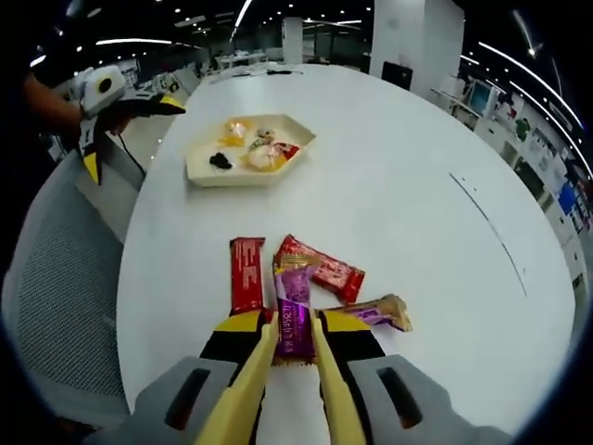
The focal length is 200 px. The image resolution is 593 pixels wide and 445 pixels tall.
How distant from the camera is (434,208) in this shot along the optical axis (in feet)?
0.773

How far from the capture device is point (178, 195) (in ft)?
0.843

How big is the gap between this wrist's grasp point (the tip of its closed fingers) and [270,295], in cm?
5.4

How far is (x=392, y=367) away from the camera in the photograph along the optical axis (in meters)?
0.048

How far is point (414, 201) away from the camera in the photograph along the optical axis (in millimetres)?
242

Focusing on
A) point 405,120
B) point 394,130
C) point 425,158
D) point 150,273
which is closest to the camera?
point 150,273

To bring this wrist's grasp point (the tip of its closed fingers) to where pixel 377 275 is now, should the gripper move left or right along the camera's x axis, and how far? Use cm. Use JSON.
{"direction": "right", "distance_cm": 7.3}

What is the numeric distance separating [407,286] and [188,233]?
0.254 m

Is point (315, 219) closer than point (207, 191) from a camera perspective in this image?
Yes

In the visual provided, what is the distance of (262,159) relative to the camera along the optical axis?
26.0cm

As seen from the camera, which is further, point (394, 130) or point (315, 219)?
point (394, 130)

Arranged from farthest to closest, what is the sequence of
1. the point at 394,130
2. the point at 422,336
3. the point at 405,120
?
the point at 405,120 > the point at 394,130 > the point at 422,336

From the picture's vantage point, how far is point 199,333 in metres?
0.146

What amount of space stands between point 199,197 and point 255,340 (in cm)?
23.0

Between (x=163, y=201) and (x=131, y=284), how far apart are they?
5.29 inches

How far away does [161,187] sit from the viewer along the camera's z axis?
0.271 metres

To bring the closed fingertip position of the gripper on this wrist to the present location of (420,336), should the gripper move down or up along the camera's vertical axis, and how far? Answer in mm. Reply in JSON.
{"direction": "down", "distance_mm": 50}

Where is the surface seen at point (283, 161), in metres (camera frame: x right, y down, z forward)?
(-0.013, -0.091, 0.265)

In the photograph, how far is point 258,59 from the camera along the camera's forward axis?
363.6cm

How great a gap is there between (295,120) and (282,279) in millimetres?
288

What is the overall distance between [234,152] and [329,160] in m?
0.158

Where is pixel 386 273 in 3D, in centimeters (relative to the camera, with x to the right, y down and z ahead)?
(9.6, 4.8, 18.1)

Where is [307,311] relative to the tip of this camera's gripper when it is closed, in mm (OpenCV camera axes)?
(-2, 3, 0)

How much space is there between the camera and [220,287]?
0.574 feet

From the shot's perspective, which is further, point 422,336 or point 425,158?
point 425,158

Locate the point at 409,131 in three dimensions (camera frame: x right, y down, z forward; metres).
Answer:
(0.300, -0.247, 0.398)
